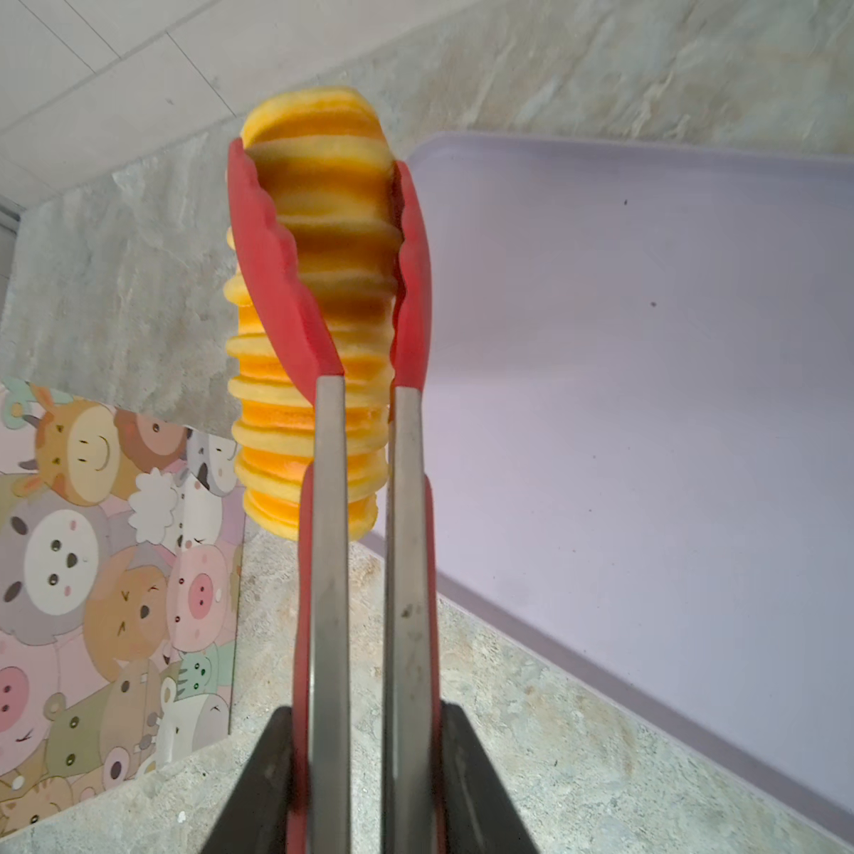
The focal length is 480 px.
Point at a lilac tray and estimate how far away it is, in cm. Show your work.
Location: (750, 393)
Endpoints: (742, 154), (742, 777)
Apparent span = 777 - 154 = 623 px
Physical span ~ 28.8 cm
Depth = focal length * physical span / apparent span = 480 * 28.8 / 623 = 22.2 cm
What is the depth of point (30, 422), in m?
0.248
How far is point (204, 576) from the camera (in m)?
0.340
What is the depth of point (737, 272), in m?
0.249
